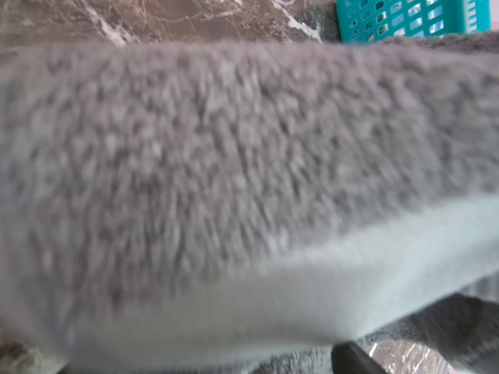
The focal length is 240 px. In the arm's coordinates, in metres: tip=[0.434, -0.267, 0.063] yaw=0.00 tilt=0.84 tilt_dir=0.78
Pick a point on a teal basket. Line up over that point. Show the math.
Teal basket: pixel (371, 21)
Where the gripper would land: (160, 314)
Gap right in the picture ≈ 0.208 m
Gap up in the picture ≈ 0.246 m
Picture right, in the arm's axes = (cos(yaw), sin(yaw)) = (cos(0.00), sin(0.00)) = (1.000, 0.000)
Picture up, in the arm's axes = (-sin(yaw), cos(yaw)) = (0.000, 1.000)
Move = gap right × picture right + gap up × picture up = 0.208 × (1.000, 0.000) + 0.246 × (0.000, 1.000) = (0.208, 0.246) m
New position = tip + move = (0.434, -0.267) + (0.208, 0.246) = (0.642, -0.021) m
Length of the move = √(0.208² + 0.246²) = 0.322 m
Lined up to begin with (within 0.02 m)? 0.322 ≥ 0.02, so no
